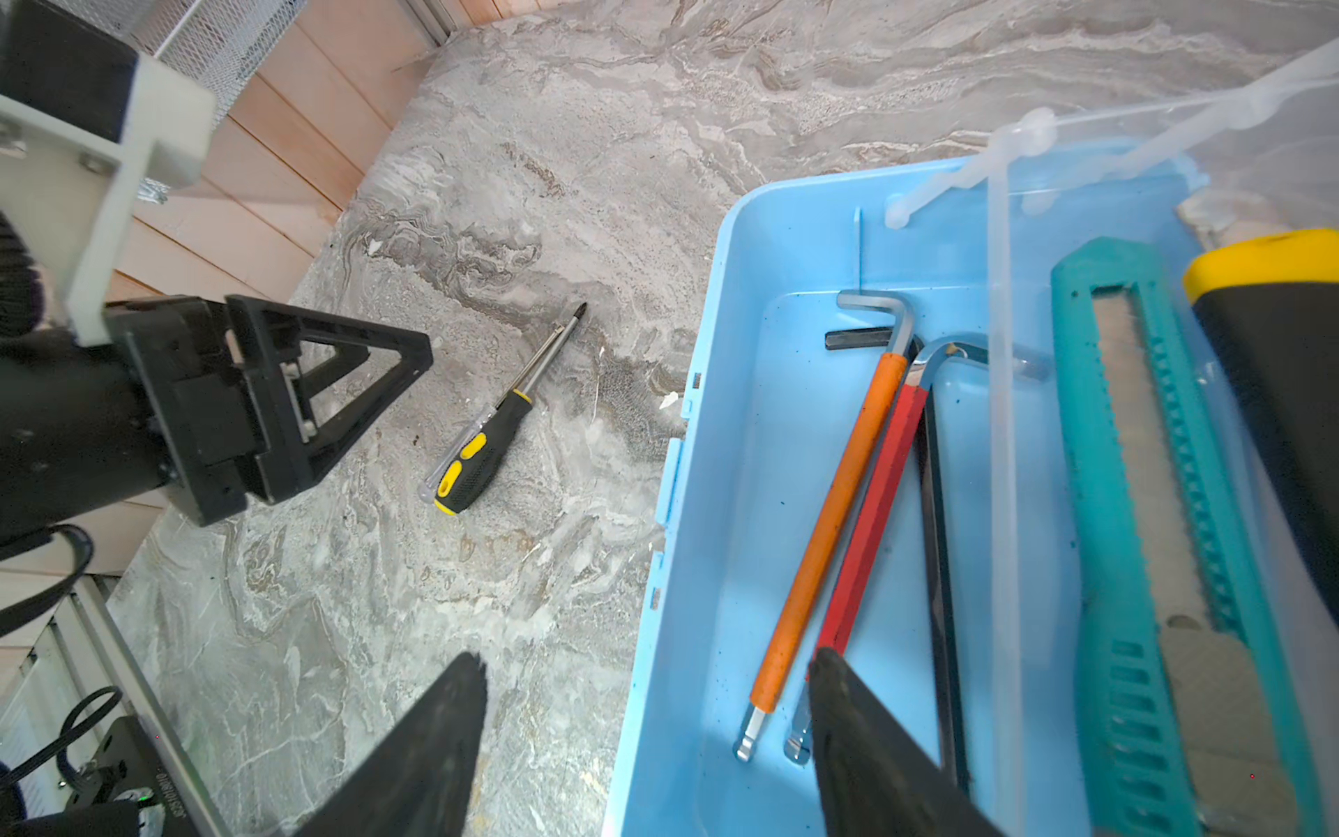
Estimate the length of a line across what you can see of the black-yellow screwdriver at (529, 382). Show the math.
Real size ~ 15.7 cm
Edge pixels: (444, 511), (583, 303)
Size in pixels = sqrt((583 - 444)**2 + (511 - 303)**2) = 250 px
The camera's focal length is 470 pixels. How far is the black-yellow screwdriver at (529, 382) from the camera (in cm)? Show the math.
Depth = focal length * real size / size in pixels = 470 * 15.7 / 250 = 29.5 cm
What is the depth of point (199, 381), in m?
0.15
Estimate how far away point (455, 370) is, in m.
0.36
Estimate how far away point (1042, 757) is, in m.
0.16
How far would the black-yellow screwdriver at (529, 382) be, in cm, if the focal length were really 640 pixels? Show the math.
Depth = focal length * real size / size in pixels = 640 * 15.7 / 250 = 40.2 cm
